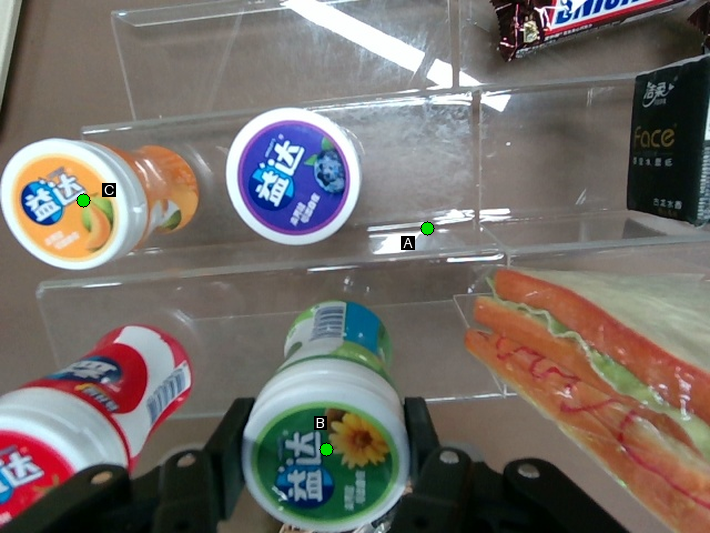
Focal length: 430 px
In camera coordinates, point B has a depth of 132 mm.
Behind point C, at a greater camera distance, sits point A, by 166 mm.
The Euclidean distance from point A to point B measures 237 mm.
